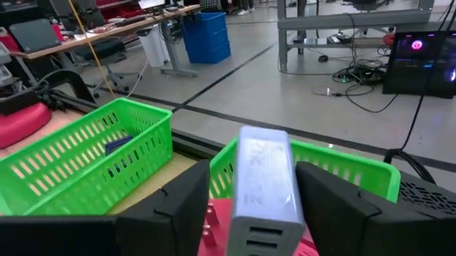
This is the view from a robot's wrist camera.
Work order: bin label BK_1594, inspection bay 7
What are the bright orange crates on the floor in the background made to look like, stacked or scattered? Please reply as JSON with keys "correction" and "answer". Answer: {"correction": "The crates in the background are blue, not orange.", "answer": "They appear stacked."}
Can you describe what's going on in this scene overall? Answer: A gripper with dark fingers is holding a pale, box-like object in front of two green baskets. Behind them is a workspace with a grey floor, a wooden-topped desk, blue crates and some loose black cables.
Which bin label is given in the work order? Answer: BK_1594
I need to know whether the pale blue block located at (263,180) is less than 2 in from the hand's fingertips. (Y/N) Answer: Y
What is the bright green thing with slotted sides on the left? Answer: It is an open plastic basket.
